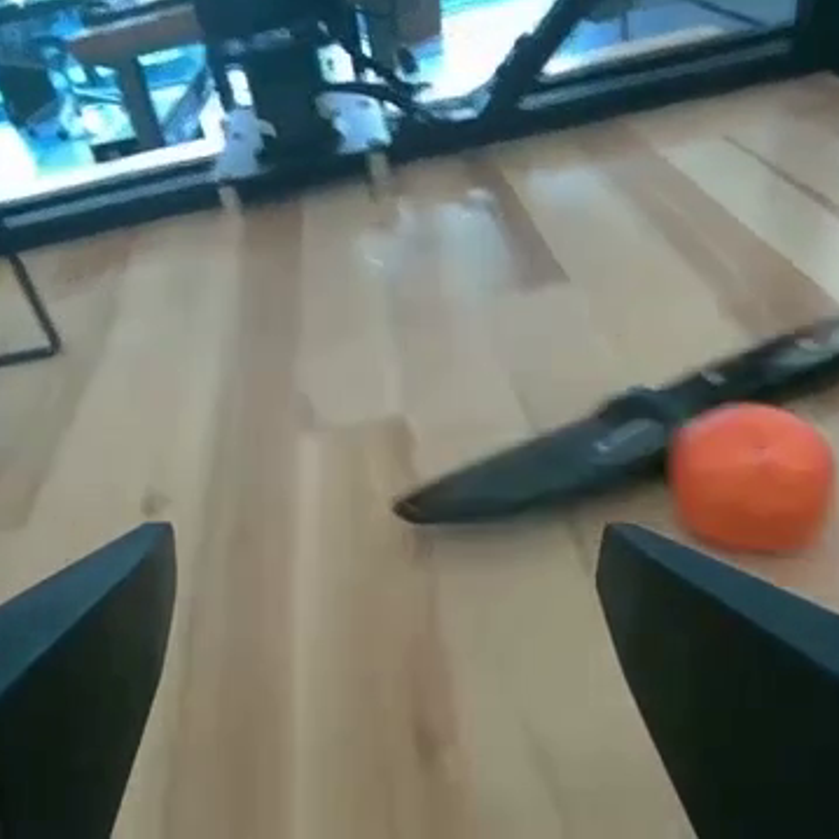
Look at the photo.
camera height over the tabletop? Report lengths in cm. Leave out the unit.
17.8
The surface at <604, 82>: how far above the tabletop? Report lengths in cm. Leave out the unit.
1.9
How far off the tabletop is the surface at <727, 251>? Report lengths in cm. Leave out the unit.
0.0
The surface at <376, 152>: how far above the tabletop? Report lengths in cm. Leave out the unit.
1.7
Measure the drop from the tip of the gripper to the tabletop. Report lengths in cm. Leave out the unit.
9.7
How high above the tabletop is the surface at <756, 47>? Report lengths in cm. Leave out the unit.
2.0
